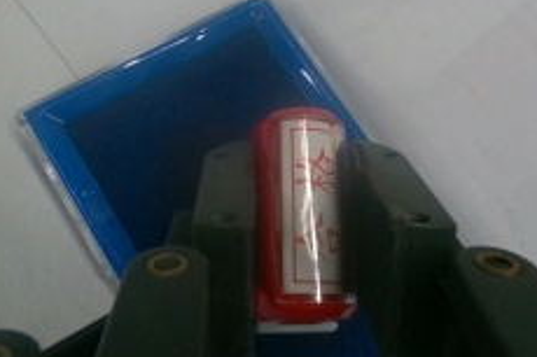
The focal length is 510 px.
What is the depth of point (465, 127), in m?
0.18
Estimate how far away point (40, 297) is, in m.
0.14
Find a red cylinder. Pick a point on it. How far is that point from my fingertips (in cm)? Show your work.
Where the fingertips would meet: at (295, 194), depth: about 11.2 cm
Red cylinder: at (300, 136), depth: about 10.4 cm
Ahead = object depth - fingertip depth = 10.4 - 11.2 = -0.8 cm
Right of the fingertips: about 0.0 cm
Down from the fingertips: about -1.3 cm
Distance = sqrt(ahead^2 + right^2 + down^2) = sqrt((-0.8)^2 + 0.0^2 + (-1.3)^2) = 1.5 cm
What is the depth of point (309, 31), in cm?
18.1
